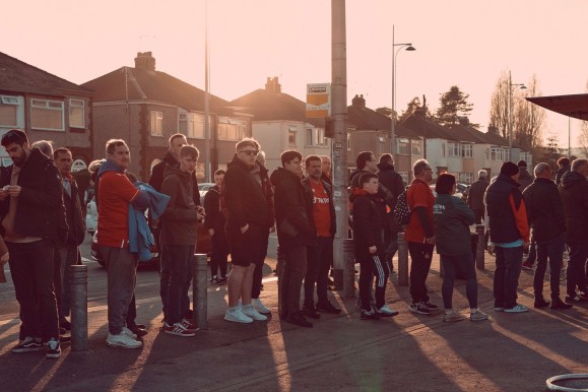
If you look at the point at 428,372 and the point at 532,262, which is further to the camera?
the point at 532,262

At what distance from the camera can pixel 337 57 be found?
50.5ft

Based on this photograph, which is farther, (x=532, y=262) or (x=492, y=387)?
(x=532, y=262)

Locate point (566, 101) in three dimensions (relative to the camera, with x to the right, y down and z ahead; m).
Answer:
(4.65, -1.62, 17.02)

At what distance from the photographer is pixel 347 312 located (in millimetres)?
12212

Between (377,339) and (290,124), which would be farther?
(290,124)

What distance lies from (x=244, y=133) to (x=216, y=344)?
64.3m

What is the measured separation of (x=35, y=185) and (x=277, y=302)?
15.8ft

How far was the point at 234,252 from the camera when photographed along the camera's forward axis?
35.6 feet

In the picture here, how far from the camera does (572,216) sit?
13.3 metres

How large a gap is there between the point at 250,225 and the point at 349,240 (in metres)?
3.25

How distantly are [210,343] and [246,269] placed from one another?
1269 millimetres

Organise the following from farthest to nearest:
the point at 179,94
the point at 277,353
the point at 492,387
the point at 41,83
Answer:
1. the point at 179,94
2. the point at 41,83
3. the point at 277,353
4. the point at 492,387

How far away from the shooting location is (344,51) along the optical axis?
15.4 m

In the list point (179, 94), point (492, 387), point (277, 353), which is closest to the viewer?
point (492, 387)

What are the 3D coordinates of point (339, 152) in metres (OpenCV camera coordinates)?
(0.70, -0.66, 15.38)

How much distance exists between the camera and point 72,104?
56.0 meters

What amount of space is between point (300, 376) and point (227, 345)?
161 cm

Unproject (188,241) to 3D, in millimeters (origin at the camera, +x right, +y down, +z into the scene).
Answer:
(-1076, 461, 10197)

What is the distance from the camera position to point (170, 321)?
10338 mm

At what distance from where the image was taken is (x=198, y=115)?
6729 centimetres

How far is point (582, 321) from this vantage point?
1157cm

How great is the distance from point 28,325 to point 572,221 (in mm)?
7381
